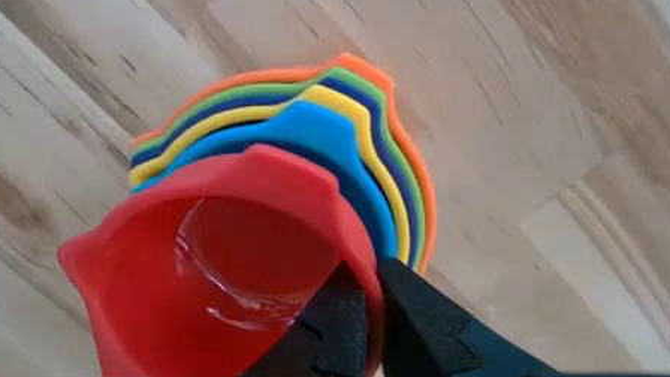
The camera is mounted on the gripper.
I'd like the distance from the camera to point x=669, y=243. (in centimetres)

Approximately 18.5 cm.

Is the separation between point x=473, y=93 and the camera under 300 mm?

yep

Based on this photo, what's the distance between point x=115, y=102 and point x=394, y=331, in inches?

~6.0 in

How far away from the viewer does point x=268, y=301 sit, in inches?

Roughly 4.9 in from the viewpoint.

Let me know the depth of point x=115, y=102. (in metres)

It's about 0.187 m away.

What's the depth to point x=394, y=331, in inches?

3.2 in from the camera.

